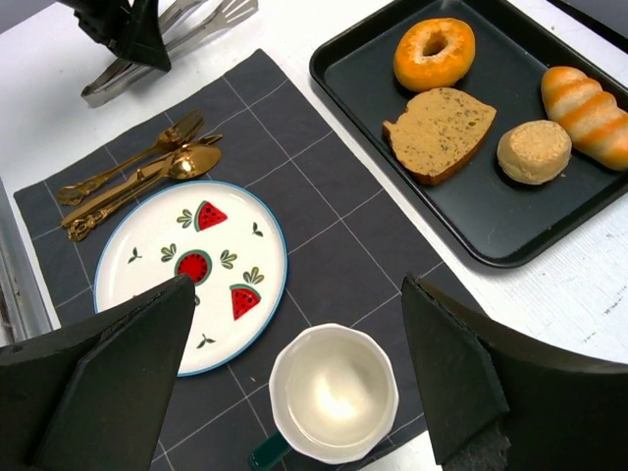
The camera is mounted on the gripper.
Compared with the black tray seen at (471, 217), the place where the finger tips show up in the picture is lower.
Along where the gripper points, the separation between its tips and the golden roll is 26.8 centimeters.
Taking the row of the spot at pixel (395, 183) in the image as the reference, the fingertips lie below it.
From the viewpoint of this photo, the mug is 27.7 centimeters away.
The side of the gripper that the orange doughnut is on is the right.
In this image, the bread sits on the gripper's right.
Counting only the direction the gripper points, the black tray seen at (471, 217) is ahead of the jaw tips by 18.3 centimeters.
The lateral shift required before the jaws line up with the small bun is 21.5 centimeters right.
